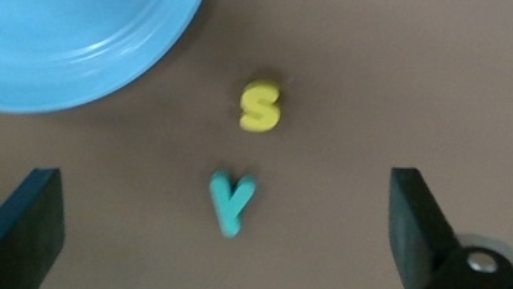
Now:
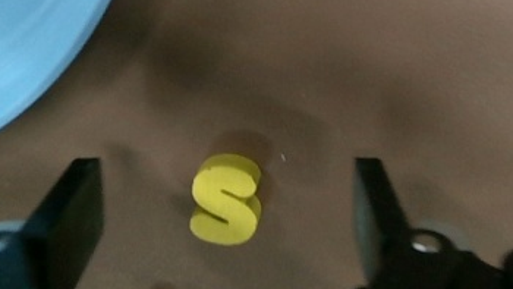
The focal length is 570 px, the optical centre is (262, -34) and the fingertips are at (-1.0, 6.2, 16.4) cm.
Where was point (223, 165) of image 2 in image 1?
[258, 86]
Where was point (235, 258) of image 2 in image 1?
[266, 139]
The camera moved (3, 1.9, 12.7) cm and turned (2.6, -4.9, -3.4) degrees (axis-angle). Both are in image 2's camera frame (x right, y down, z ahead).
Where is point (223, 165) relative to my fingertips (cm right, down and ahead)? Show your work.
In image 1: (258, 86)
Lens distortion: small
Corrected for the turn = (258, 86) rotated by (-2.6, 4.9, 3.4) degrees = (299, 115)
Parallax in x = 299 - 223 = 76 px
Pixels from centre = 299 - 262 = 37 px
Depth = (focal length * move right - pixels from centre * move ahead) / parallax = (570 * 3 - 37 * 12.7) / 76 = (1710 - 469.9) / 76 = 1240.1 / 76 = 16.3 cm
Right of the camera = (x - centre x) * depth / focal length = (223 - 262) * 16.3 / 570 = -1.1 cm
Down from the camera = (y - centre y) * depth / focal length = (165 - (-34)) * 16.3 / 570 = 5.7 cm
From the fingertips = (right, down, depth) - fingertips = (-1.1, 5.7, 16.3) - (-1.0, 6.2, 16.4) = (-0.1, -0.5, -0.1) cm
Would closing now pinch that exact spot? yes
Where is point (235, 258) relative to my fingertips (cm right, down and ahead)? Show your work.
In image 1: (266, 139)
Lens distortion: small
Corrected for the turn = (266, 139) rotated by (-2.6, 4.9, 3.4) degrees = (304, 170)
Parallax in y = 170 - 258 = -88 px
Pixels from centre = 170 - (-34) = 204 px
Depth = (focal length * move down - pixels from centre * move ahead) / parallax = (570 * 1.9 - 204 * 12.7) / (-88) = (1083 - 2590.8) / (-88) = -1507.8 / (-88) = 17.1 cm
Right of the camera = (x - centre x) * depth / focal length = (235 - 262) * 17.1 / 570 = -0.8 cm
Down from the camera = (y - centre y) * depth / focal length = (258 - (-34)) * 17.1 / 570 = 8.8 cm
From the fingertips = (right, down, depth) - fingertips = (-0.8, 8.8, 17.1) - (-1.0, 6.2, 16.4) = (0.2, 2.6, 0.7) cm
Would closing now pinch that exact spot? no
